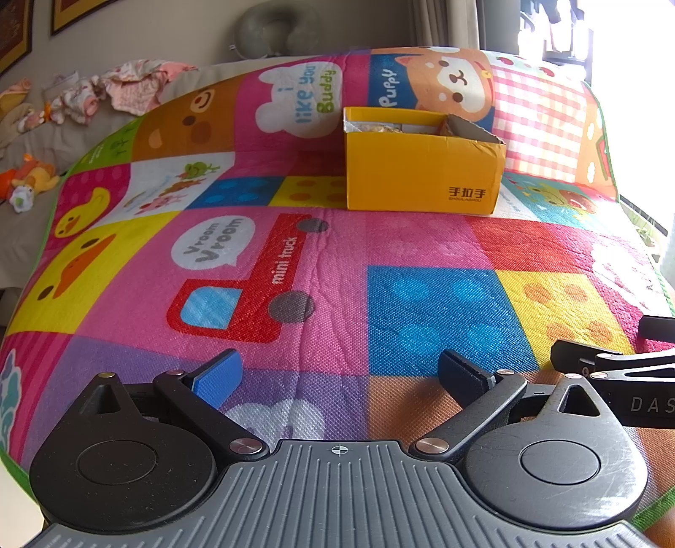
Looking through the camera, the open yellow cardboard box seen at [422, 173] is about 11.0 in away.
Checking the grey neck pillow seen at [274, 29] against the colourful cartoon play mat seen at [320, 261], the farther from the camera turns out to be the grey neck pillow.
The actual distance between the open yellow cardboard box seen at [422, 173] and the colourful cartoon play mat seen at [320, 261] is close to 5.1 in.
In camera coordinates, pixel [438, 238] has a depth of 10.6 in.
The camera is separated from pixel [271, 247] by 10.3 in.
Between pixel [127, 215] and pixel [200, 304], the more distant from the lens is pixel [127, 215].
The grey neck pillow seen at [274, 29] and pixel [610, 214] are 42.6 in apart.
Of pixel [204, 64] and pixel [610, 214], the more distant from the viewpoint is pixel [204, 64].
